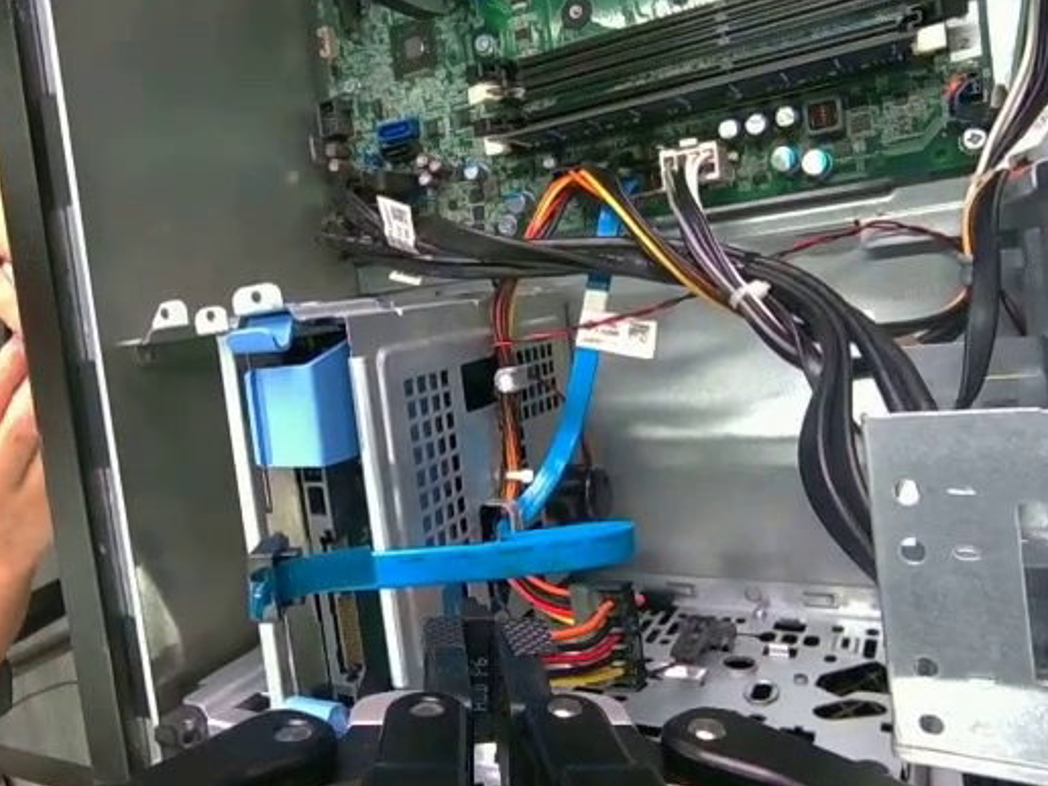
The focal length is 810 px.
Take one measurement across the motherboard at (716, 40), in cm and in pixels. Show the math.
Actual size ≈ 24.9 cm
Endpoints: (318, 40), (983, 40)
Apparent size = 983 - 318 = 665 px
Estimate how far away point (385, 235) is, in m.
0.277
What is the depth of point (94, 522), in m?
0.233
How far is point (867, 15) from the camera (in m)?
0.245
